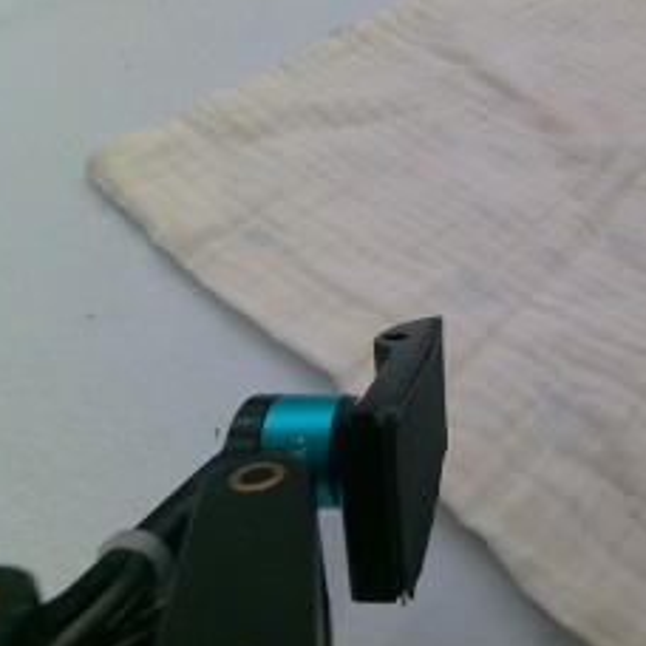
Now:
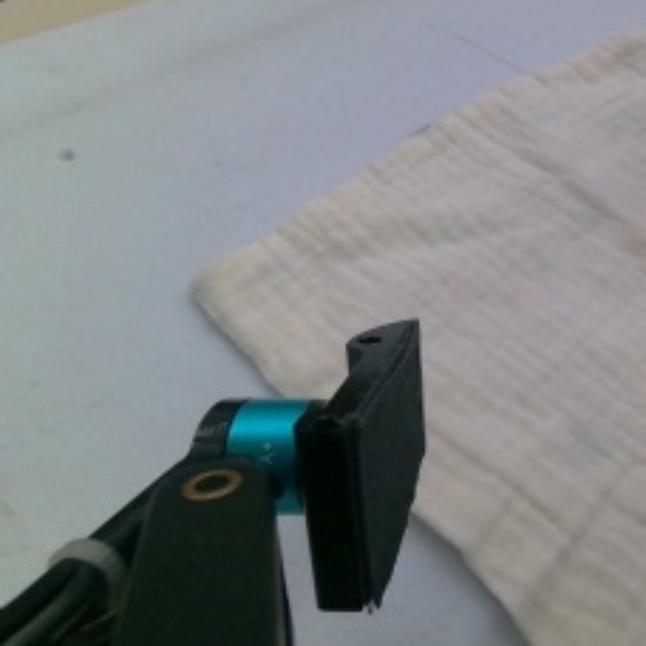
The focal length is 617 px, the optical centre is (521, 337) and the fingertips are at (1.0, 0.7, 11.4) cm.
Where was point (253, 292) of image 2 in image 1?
[147, 167]
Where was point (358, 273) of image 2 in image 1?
[258, 151]
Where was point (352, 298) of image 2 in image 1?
[249, 171]
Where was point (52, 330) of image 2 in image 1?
out of view
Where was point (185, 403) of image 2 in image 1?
[75, 267]
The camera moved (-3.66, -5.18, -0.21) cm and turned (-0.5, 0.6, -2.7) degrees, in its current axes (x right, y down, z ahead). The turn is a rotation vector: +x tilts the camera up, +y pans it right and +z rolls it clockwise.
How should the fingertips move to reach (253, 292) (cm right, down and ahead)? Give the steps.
Same point in image 1: (147, 167)
Lens distortion: small
With the camera's turn undone = (147, 167) rotated by (0.5, -0.6, 2.7) degrees = (146, 142)
Parallax in y = 142 - 292 = -150 px
Pixels from centre = 142 - 337 = -195 px
Depth = (focal length · move down - pixels from centre · move ahead) / parallax = (617 · (-5.18) - (-195) · (-0.21)) / (-150) = (-3196.06 - 40.95) / (-150) = -3237.01 / (-150) = 21.6 cm
Right of the camera = (x - centre x) · depth / focal length = (253 - 521) · 21.6 / 617 = -9.4 cm
Down from the camera = (y - centre y) · depth / focal length = (292 - 337) · 21.6 / 617 = -1.6 cm
Offset = (right, down, depth) - fingertips = (-9.4, -1.6, 21.6) - (1.0, 0.7, 11.4) = (-10.4, -2.3, 10.2) cm
If I closed now, would that point be between the fingertips? no
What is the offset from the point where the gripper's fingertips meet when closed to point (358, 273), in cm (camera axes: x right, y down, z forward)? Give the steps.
Same point in image 1: (258, 151)
Lens distortion: small
With the camera's turn undone = (258, 151) rotated by (0.5, -0.6, 2.7) degrees = (259, 132)
Parallax in y = 132 - 273 = -141 px
Pixels from centre = 132 - 337 = -205 px
Depth = (focal length · move down - pixels from centre · move ahead) / parallax = (617 · (-5.18) - (-205) · (-0.21)) / (-141) = (-3196.06 - 43.05) / (-141) = -3239.11 / (-141) = 23.0 cm
Right of the camera = (x - centre x) · depth / focal length = (358 - 521) · 23.0 / 617 = -6.1 cm
Down from the camera = (y - centre y) · depth / focal length = (273 - 337) · 23.0 / 617 = -2.4 cm
Offset = (right, down, depth) - fingertips = (-6.1, -2.4, 23.0) - (1.0, 0.7, 11.4) = (-7.1, -3.1, 11.6) cm
If I closed now, would that point be between the fingertips? no
